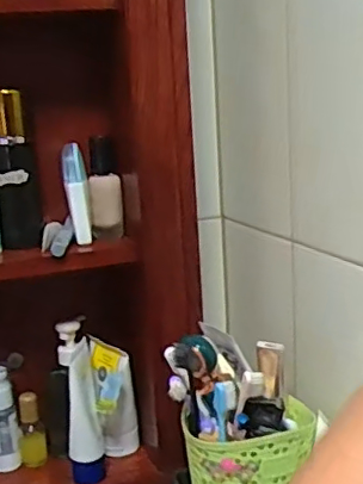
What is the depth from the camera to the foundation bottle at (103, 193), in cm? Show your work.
Edges: (100, 135), (109, 237)
Physical span across the view: about 10.9 cm
Span in pixels = sqrt((109 - 100)^2 + (237 - 135)^2) = 102 px
Focal length: about 680 px
Depth = focal length * physical span / span in pixels = 680 * 10.9 / 102 = 72.7 cm
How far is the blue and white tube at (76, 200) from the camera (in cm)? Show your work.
Edges: (69, 143), (84, 246)
Physical span across the view: about 10.7 cm
Span in pixels = sqrt((84 - 69)^2 + (246 - 143)^2) = 104 px
Depth = focal length * physical span / span in pixels = 680 * 10.7 / 104 = 70.0 cm
